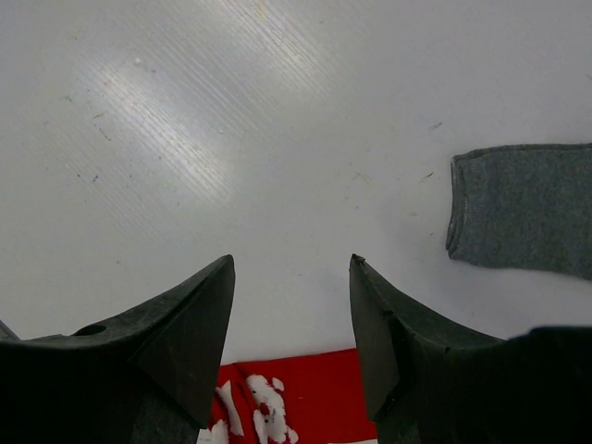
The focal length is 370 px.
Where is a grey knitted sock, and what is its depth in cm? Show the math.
Location: (521, 196)
Edge pixels: (519, 145), (519, 267)
Size in the image = 267 - 145 = 122 px
Physical size ≈ 8.7 cm
Distance = focal length × physical size / size in the image = 370 × 8.7 / 122 = 26.4 cm
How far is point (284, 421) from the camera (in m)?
0.307
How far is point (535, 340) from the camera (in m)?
0.034
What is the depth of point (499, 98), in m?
0.249
